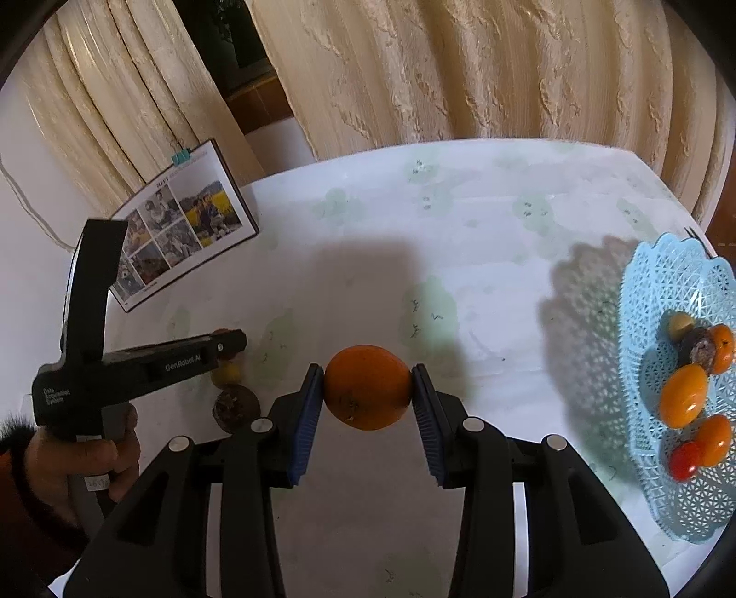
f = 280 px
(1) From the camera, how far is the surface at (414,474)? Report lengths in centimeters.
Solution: 14.3 cm.
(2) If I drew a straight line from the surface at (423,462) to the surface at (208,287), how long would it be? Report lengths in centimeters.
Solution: 30.3 cm.
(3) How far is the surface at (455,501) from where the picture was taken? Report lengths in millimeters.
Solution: 126 mm.
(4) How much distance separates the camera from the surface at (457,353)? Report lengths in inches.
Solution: 7.1 in.
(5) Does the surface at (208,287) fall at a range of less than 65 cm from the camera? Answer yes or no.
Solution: Yes.
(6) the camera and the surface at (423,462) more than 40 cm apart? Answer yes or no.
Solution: No.
